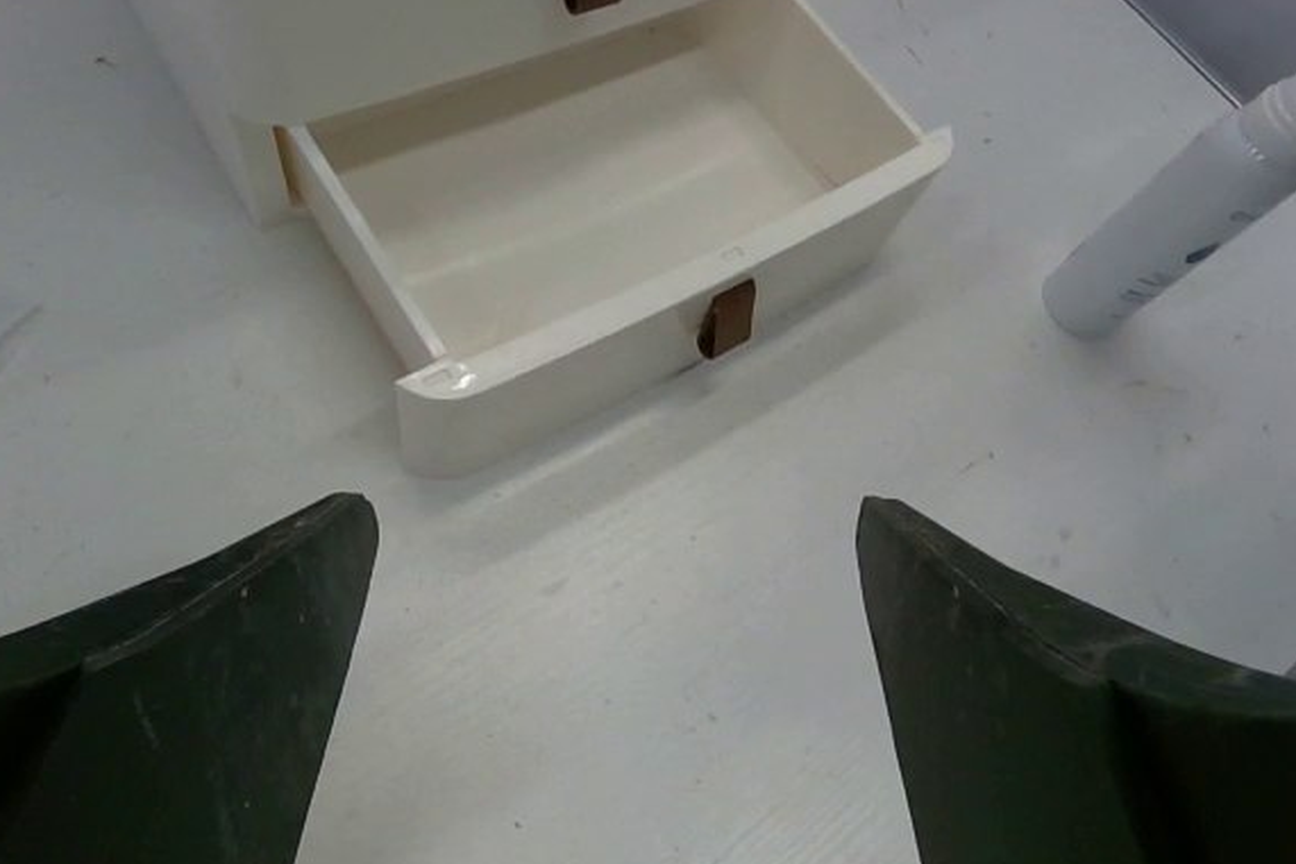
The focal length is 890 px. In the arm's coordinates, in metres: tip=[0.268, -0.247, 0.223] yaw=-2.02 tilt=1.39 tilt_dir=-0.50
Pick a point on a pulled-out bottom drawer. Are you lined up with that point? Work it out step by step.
Pulled-out bottom drawer: at (613, 207)
Going straight down, the gripper lands at: (505, 722)
Gap right in the picture ≈ 0.033 m
Gap up in the picture ≈ 0.240 m
Picture right, in the arm's axes = (cos(yaw), sin(yaw)) = (cos(-2.02), sin(-2.02)) = (-0.434, -0.901)
Picture up, in the arm's axes = (-sin(yaw), cos(yaw)) = (0.901, -0.434)
Move = gap right * picture right + gap up * picture up = 0.033 * (-0.434, -0.901) + 0.240 * (0.901, -0.434) = (0.202, -0.134) m
Goal = tip + move = (0.268, -0.247) + (0.202, -0.134) = (0.470, -0.381) m
Length of the move = sqrt(0.202^2 + (-0.134)^2) = 0.242 m
Lined up (within 0.02 m)? 0.242 >= 0.02, so no
